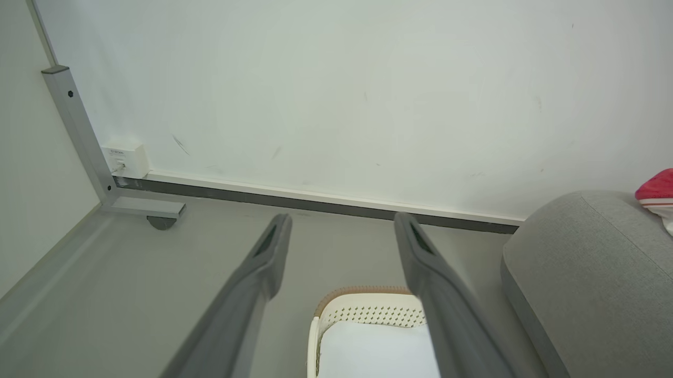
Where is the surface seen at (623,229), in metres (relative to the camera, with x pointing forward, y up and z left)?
(0.423, -0.050, -0.495)

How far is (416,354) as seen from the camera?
47.6cm

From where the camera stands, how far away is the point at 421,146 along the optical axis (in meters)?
0.703

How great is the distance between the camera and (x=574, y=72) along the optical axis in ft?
1.915

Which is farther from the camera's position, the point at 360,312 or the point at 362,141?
the point at 362,141

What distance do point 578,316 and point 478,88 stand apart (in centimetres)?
51.2

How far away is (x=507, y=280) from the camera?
0.624 meters

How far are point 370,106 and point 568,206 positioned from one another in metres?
0.477

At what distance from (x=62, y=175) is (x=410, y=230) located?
0.716 metres

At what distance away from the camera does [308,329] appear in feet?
1.771

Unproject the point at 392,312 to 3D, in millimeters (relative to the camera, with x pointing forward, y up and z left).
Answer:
(501, -220, -108)

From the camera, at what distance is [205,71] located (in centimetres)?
58.9

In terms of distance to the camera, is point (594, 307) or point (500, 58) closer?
point (594, 307)

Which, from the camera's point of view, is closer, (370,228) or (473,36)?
(473,36)

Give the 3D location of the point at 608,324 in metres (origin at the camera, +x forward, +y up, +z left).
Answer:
(0.388, -0.199, -0.433)

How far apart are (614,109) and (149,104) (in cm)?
119.3

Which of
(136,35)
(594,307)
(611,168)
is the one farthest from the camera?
(611,168)

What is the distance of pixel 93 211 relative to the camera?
586 millimetres

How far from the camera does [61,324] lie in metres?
0.463

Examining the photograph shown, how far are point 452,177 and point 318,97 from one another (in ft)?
1.472

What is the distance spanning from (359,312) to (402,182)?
0.420 m

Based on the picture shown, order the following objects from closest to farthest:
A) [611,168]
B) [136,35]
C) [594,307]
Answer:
[594,307] → [136,35] → [611,168]

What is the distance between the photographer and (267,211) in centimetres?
80.0
